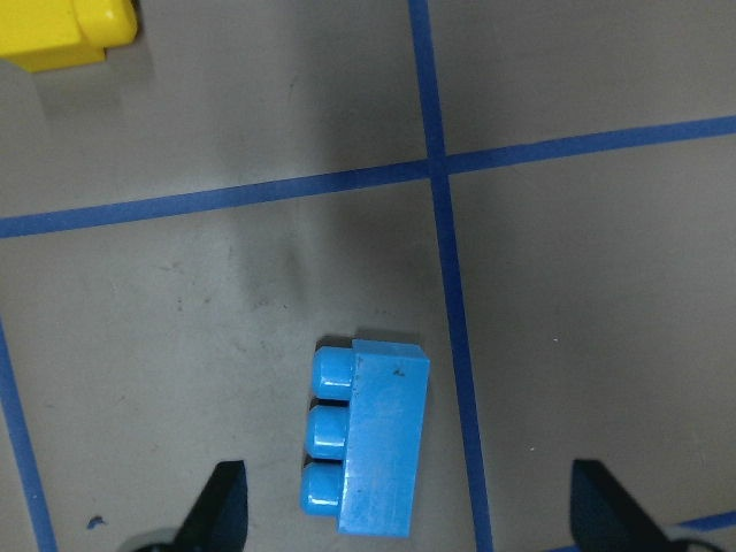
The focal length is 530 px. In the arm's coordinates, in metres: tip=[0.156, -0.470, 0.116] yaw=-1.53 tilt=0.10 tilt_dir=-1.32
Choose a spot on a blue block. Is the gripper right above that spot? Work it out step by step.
Blue block: at (359, 480)
Where the gripper would land: (376, 376)
Offset right in the image ≈ -0.010 m
Offset up in the image ≈ -0.054 m
Image right, in the arm's axes = (cos(yaw), sin(yaw)) = (cos(-1.53), sin(-1.53)) = (0.041, -0.999)
Image up, in the arm's axes = (-sin(yaw), cos(yaw)) = (0.999, 0.041)
Move = offset right × image right + offset up × image up = -0.010 × (0.041, -0.999) + (-0.054) × (0.999, 0.041) = (-0.054, 0.008) m
Goal = tip + move = (0.156, -0.470) + (-0.054, 0.008) = (0.102, -0.462) m
Length of the move = √((-0.054)² + 0.008²) = 0.055 m
Lined up (within 0.02 m)? 0.055 ≥ 0.02, so no
